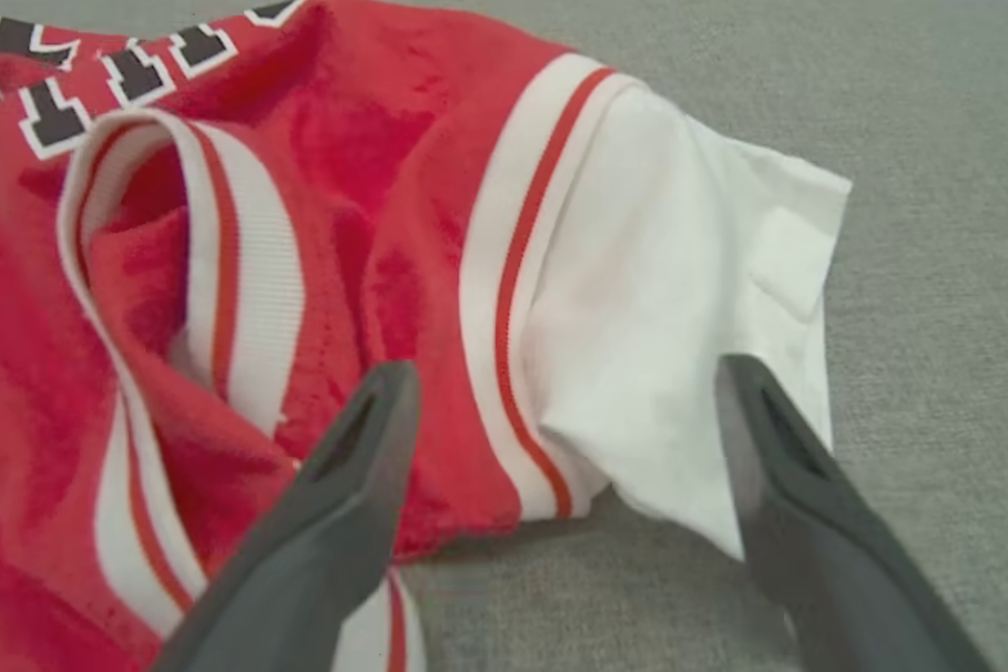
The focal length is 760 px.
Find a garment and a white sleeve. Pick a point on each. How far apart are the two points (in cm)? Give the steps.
Garment: pixel (23, 263), depth ≈ 15.6 cm
White sleeve: pixel (698, 224), depth ≈ 15.1 cm
Difference in the image plane ≈ 13.9 cm
Depth difference = 15.6 - 15.1 = 0.5 cm
Straight-line distance = sqrt(difference in the image plane^2 + depth difference^2) = sqrt(13.9^2 + 0.5^2) = 13.9 cm
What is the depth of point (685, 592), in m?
0.141
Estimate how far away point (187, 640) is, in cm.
6.4
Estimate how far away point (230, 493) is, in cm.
12.4
